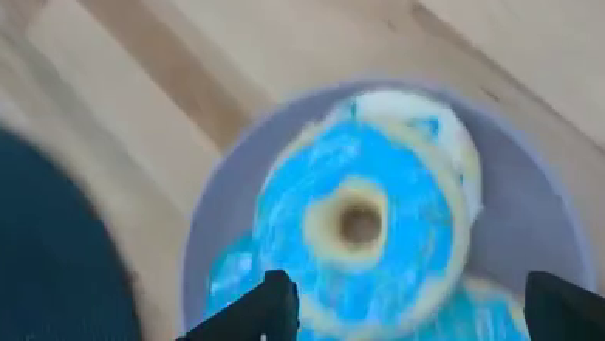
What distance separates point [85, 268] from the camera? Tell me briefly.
Point [85, 268] lies at roughly 31.6 cm from the camera.
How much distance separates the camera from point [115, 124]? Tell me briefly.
The z-distance from the camera to point [115, 124] is 32.1 cm.
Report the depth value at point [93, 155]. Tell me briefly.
Relative to the camera, point [93, 155] sits at a depth of 32.7 cm.
